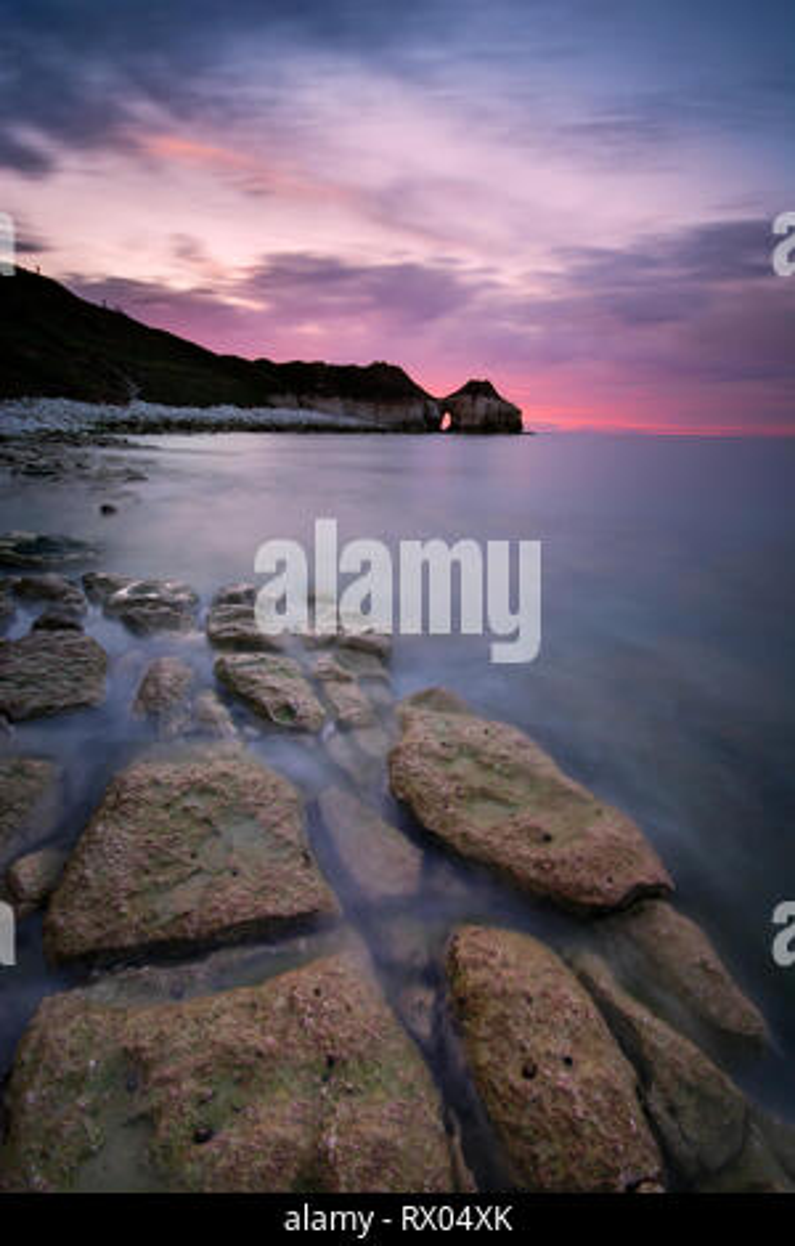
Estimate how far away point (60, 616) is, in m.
3.996
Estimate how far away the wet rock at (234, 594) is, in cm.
495.7
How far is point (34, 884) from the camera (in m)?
1.951
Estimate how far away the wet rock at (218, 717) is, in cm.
303.5
